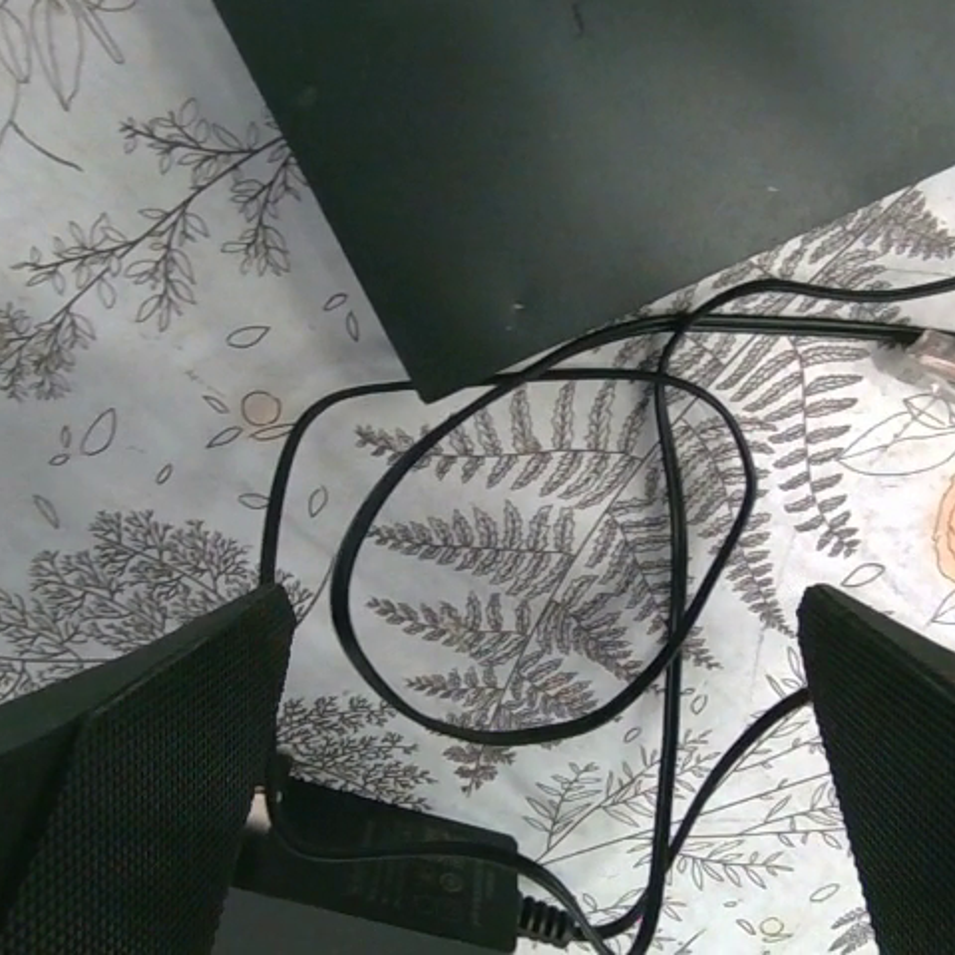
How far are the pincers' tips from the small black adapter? around 8.0 cm
